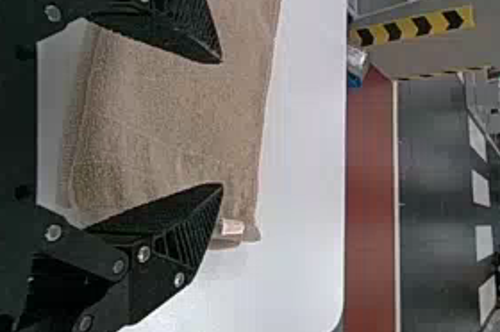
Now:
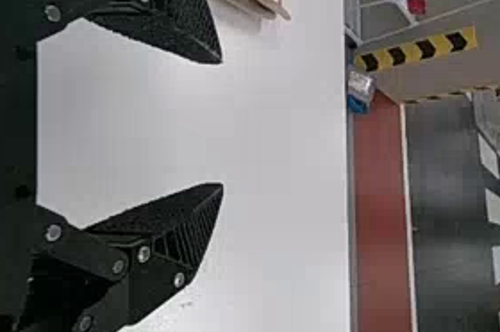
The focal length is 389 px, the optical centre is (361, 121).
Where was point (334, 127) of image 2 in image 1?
[335, 85]
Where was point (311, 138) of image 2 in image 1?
[314, 93]
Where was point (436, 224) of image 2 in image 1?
[422, 203]
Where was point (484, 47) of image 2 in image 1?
[480, 26]
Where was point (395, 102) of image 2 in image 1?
[388, 78]
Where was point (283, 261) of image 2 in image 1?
[285, 204]
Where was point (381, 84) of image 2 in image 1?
[375, 60]
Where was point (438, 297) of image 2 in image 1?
[421, 270]
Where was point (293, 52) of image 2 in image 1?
[299, 8]
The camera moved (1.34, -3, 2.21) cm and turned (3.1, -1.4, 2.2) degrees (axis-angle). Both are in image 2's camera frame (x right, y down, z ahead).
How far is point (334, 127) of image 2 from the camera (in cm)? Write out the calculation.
In image 1: (335, 85)
Lens distortion: small
Without the rotation = (335, 85) rotated by (-3.1, 1.4, -2.2) degrees = (344, 107)
Parallax in y = 107 - 127 = -20 px
Pixels from centre = 107 - 121 = -14 px
Depth = (focal length · move down - pixels from centre · move ahead) / parallax = (389 · (-3) - (-14) · 2.21) / (-20) = (-1167 - (-30.94)) / (-20) = -1136.06 / (-20) = 56.8 cm
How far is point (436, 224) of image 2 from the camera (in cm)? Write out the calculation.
In image 1: (422, 203)
Lens distortion: small
Without the rotation = (422, 203) rotated by (-3.1, 1.4, -2.2) degrees = (436, 223)
Parallax in y = 223 - 224 = -1 px, too small to triangulate
Depth ≈ 373.6 cm
